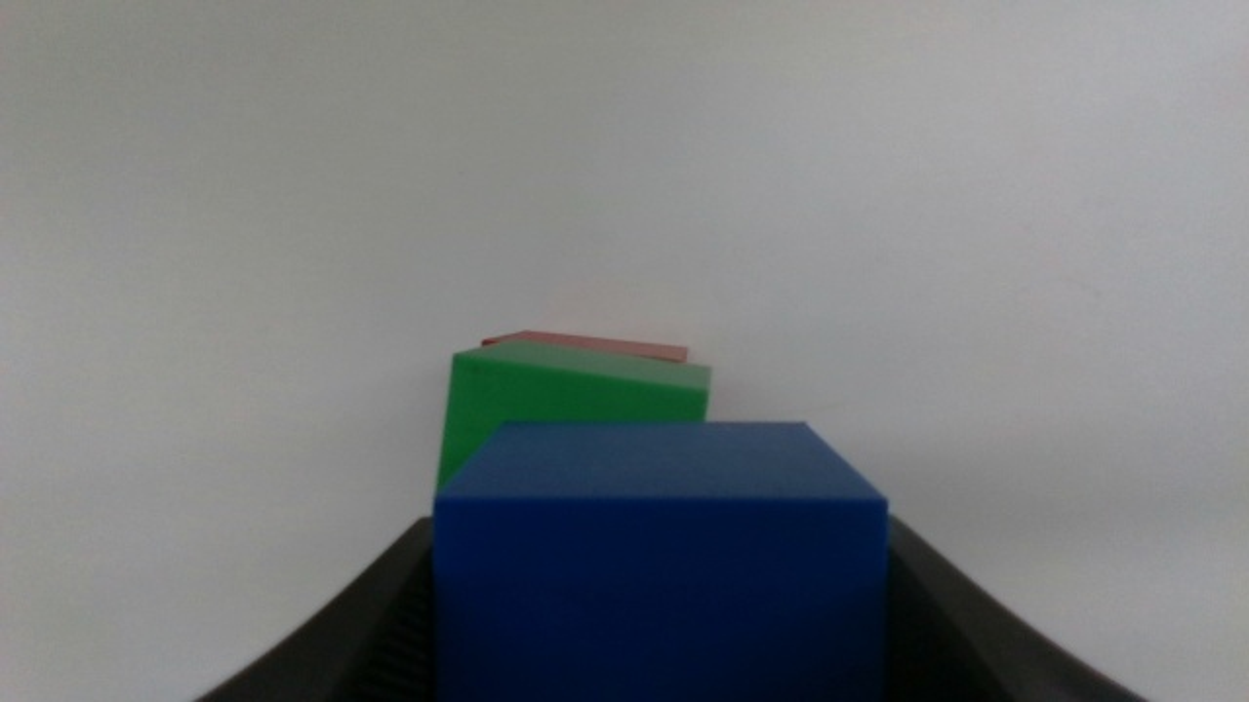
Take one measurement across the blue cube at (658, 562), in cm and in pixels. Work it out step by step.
Physical size ≈ 5.5 cm
Edge pixels: (434, 562), (885, 562)
Size in the image = 885 - 434 = 451 px
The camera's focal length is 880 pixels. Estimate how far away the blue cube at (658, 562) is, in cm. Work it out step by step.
Depth = focal length · physical size / size in the image = 880 · 5.5 / 451 = 10.7 cm
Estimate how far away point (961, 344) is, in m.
0.258
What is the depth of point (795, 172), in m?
0.256
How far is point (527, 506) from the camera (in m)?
0.105
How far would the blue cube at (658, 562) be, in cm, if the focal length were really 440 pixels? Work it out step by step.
Depth = focal length · physical size / size in the image = 440 · 5.5 / 451 = 5.4 cm
